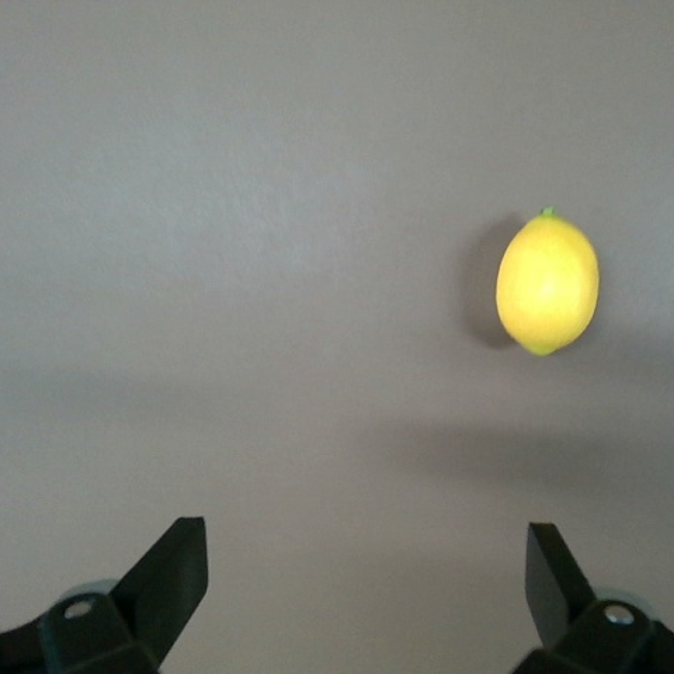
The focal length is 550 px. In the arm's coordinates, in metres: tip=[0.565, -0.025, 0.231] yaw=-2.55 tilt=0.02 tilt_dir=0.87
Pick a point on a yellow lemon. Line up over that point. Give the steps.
Yellow lemon: pixel (548, 284)
Going straight down, the gripper lands at: (395, 399)
Gap right in the picture ≈ 0.098 m
Gap up in the picture ≈ 0.080 m
Picture right, in the arm's axes = (cos(yaw), sin(yaw)) = (cos(-2.55), sin(-2.55)) = (-0.830, -0.558)
Picture up, in the arm's axes = (-sin(yaw), cos(yaw)) = (0.558, -0.830)
Move = gap right × picture right + gap up × picture up = 0.098 × (-0.830, -0.558) + 0.080 × (0.558, -0.830) = (-0.037, -0.121) m
Goal = tip + move = (0.565, -0.025) + (-0.037, -0.121) = (0.528, -0.146) m
Length of the move = √((-0.037)² + (-0.121)²) = 0.127 m
Lined up to begin with (within 0.02 m)? 0.127 ≥ 0.02, so no
